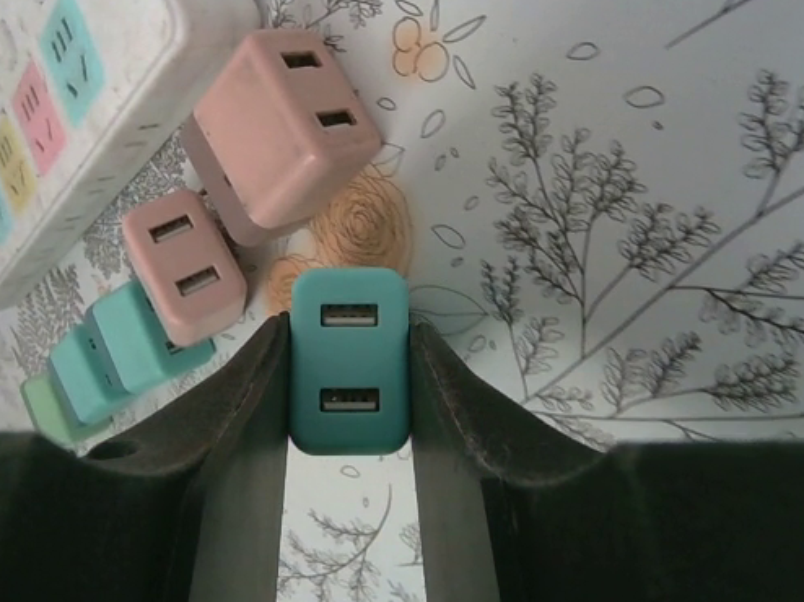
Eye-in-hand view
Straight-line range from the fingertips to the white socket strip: 0.164 m.
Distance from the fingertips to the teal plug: 0.016 m.
